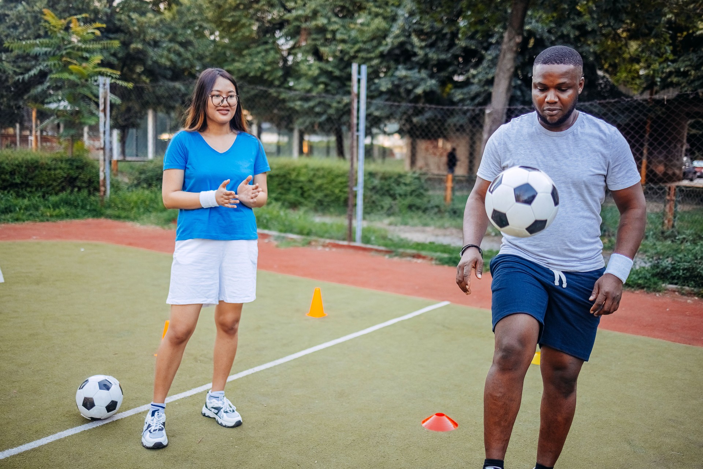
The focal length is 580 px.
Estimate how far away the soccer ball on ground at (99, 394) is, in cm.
335.2
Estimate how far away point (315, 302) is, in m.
5.945
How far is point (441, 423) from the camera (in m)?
3.479
